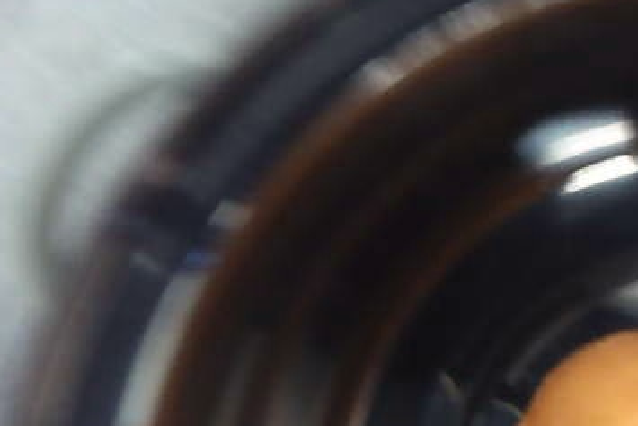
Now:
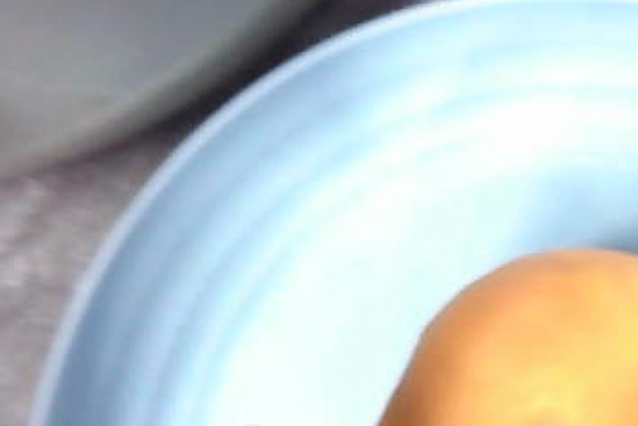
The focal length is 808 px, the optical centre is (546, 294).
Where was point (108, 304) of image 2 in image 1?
out of view
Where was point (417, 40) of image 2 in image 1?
out of view
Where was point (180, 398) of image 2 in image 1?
out of view
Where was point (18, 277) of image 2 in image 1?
out of view
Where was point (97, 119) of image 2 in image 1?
out of view
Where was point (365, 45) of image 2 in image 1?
out of view
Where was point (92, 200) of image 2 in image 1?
out of view
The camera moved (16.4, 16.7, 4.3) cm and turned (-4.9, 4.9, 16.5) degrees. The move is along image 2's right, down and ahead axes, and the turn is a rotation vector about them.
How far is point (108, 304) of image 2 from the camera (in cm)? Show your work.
In image 1: out of view, so can't triangulate
Depth by eye ≈ 16.7 cm
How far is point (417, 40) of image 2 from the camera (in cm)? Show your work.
In image 1: out of view, so can't triangulate
Depth by eye ≈ 16.1 cm
